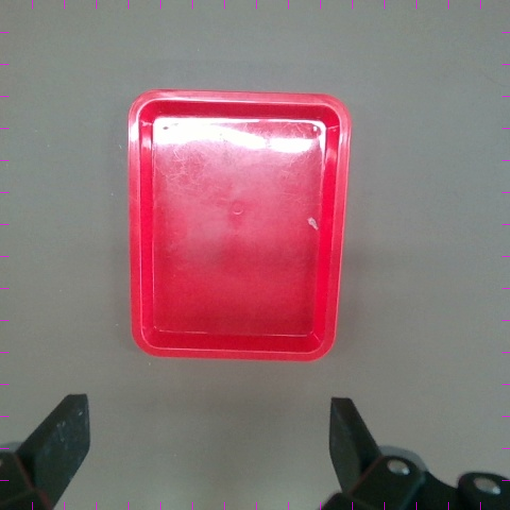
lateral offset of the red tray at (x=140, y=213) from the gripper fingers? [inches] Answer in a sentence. The lateral move that lines the hand up with the red tray at (x=140, y=213) is 4.3 inches to the left.
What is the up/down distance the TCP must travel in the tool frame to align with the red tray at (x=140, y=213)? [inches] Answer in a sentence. Relative to where the jaws point in the wrist view, the red tray at (x=140, y=213) is 2.9 inches up.
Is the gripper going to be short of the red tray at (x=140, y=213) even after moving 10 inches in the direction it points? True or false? true
